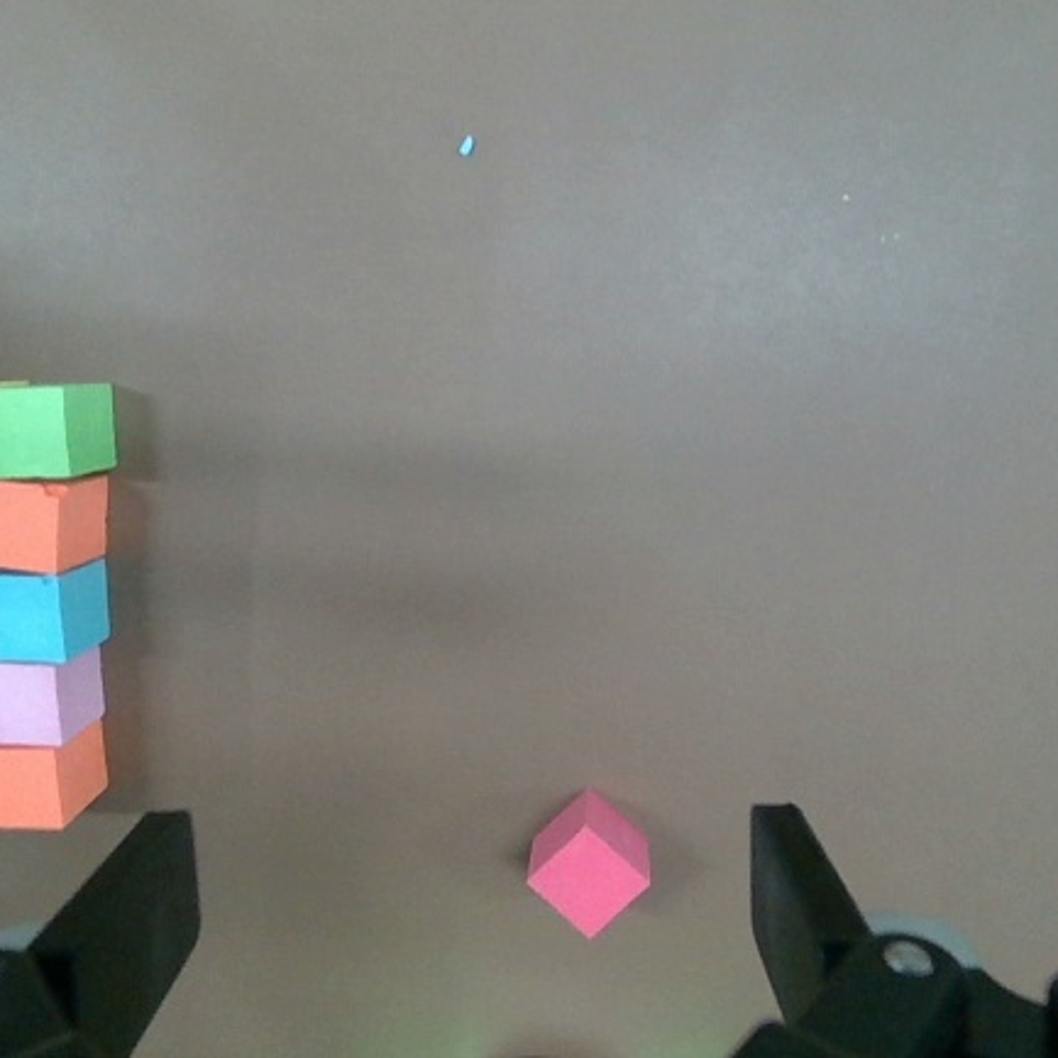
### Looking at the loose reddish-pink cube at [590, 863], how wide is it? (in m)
0.077 m

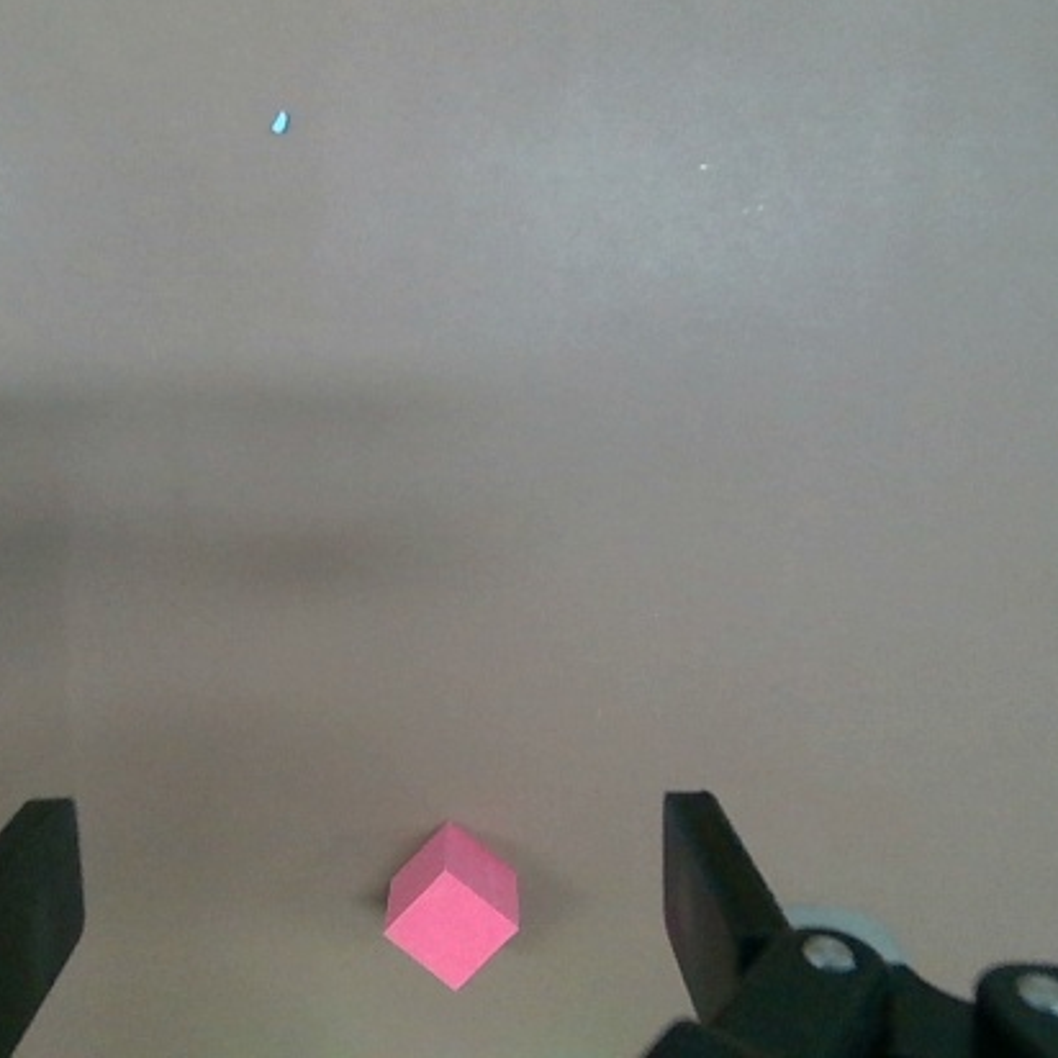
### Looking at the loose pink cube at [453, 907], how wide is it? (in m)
0.080 m

